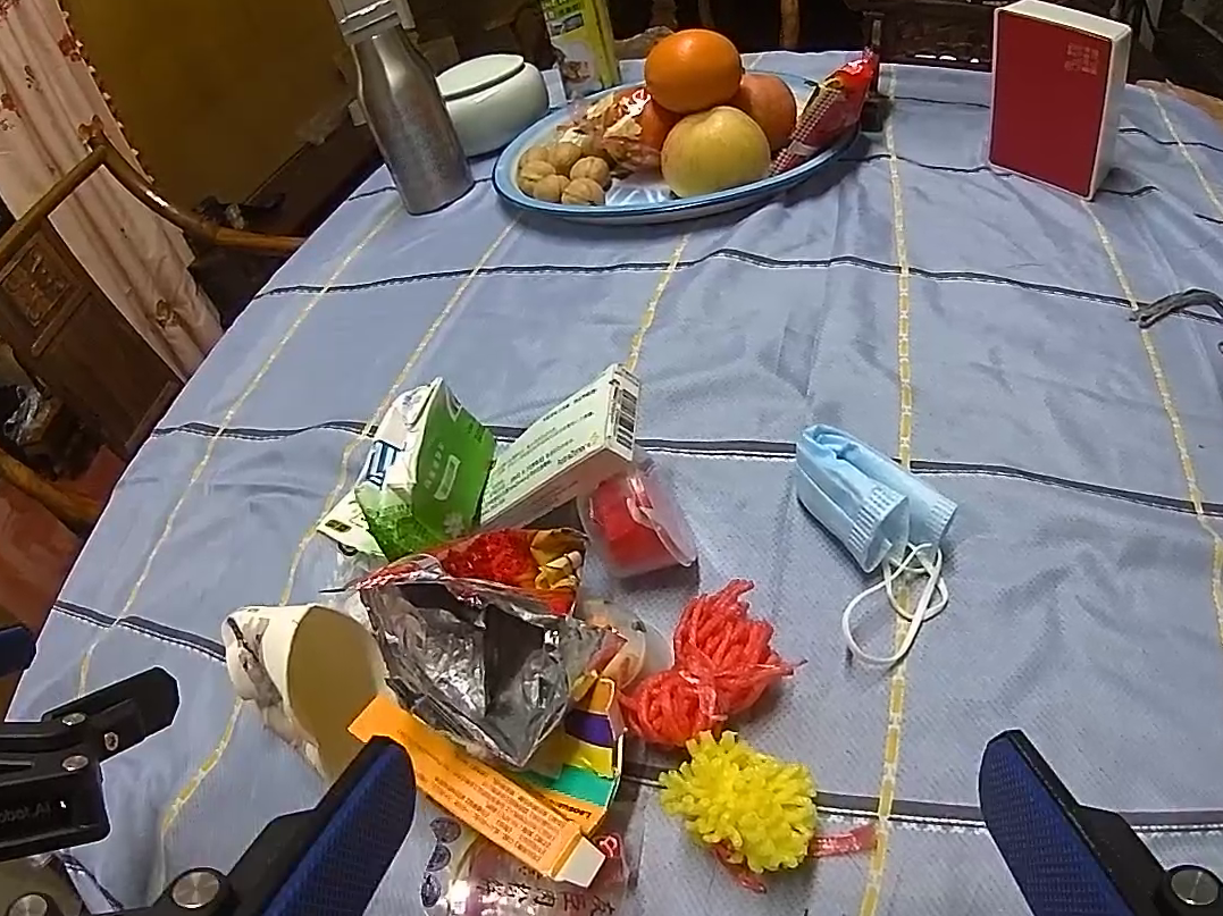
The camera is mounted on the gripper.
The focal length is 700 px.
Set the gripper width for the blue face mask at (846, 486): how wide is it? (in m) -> approx. 0.040 m
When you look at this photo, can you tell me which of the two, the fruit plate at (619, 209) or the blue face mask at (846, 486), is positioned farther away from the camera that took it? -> the fruit plate
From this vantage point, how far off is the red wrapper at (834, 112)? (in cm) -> approx. 43.8 cm
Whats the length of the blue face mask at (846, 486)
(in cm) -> approx. 6.6 cm
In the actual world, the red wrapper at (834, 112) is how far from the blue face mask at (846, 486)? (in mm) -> approx. 338 mm
